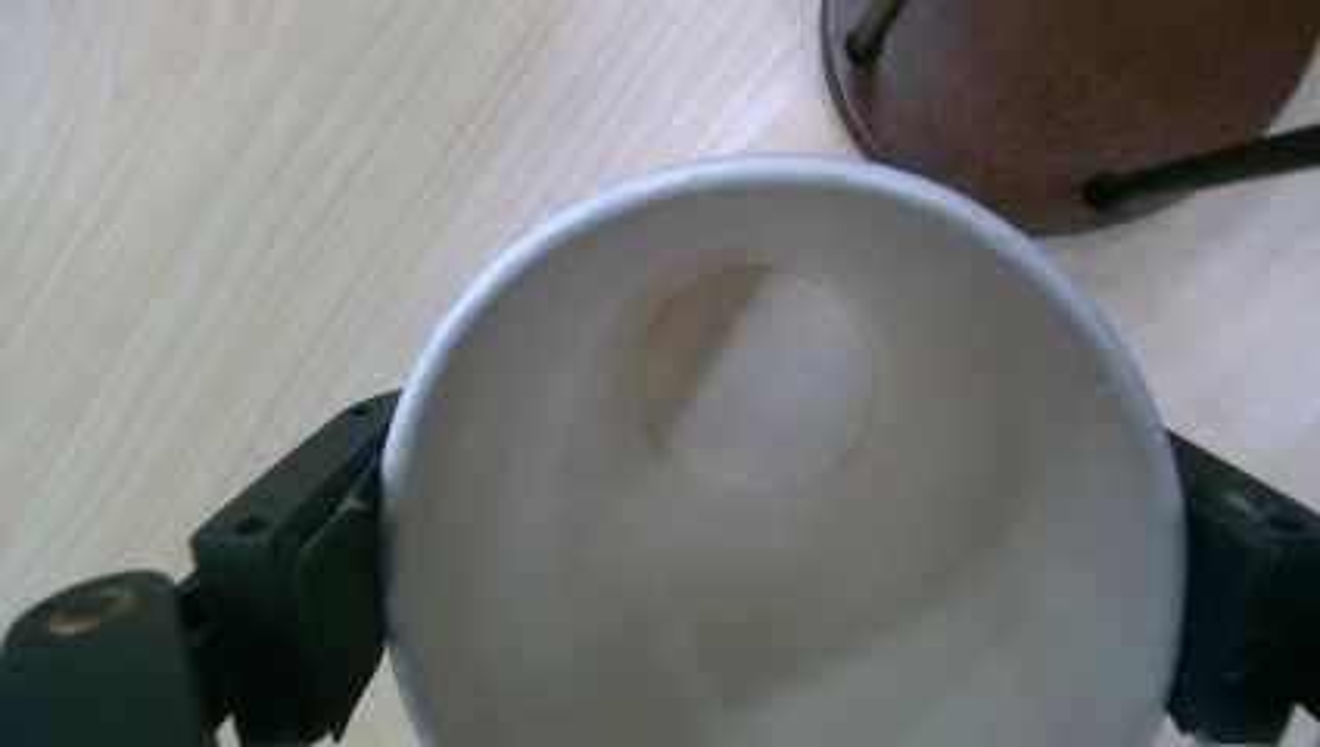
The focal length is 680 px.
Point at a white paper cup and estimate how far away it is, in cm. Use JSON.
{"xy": [786, 505], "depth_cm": 14.8}
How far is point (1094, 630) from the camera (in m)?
0.072
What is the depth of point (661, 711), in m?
0.093
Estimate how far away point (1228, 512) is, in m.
0.062
